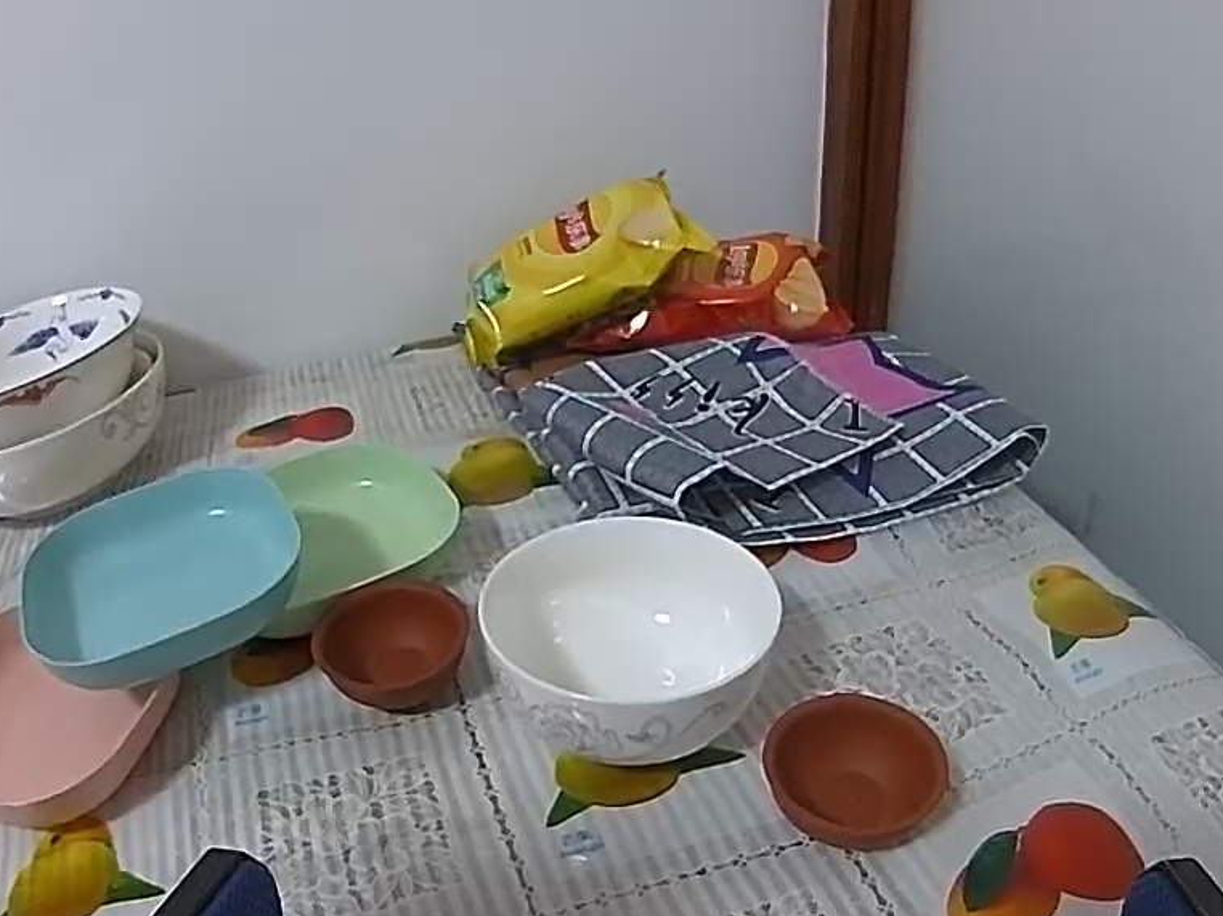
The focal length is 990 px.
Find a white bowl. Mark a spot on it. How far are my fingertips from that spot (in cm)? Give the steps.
Where the fingertips would meet: at (711, 851), depth ≈ 12.9 cm
White bowl: at (633, 632), depth ≈ 44.4 cm
Ahead = object depth - fingertip depth = 44.4 - 12.9 = 31.5 cm
Right of the fingertips ≈ -3.2 cm
Down from the fingertips ≈ -1.2 cm
Straight-line distance = √(ahead² + right² + down²) = √(31.5² + (-3.2)² + (-1.2)²) = 31.7 cm
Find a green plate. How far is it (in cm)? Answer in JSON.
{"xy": [374, 509], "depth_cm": 54.9}
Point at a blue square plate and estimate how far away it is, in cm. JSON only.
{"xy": [178, 567], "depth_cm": 44.3}
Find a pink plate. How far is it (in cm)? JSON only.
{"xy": [0, 741], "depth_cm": 37.9}
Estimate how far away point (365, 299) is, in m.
0.73
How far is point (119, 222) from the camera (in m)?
0.61
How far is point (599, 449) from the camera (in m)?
0.52
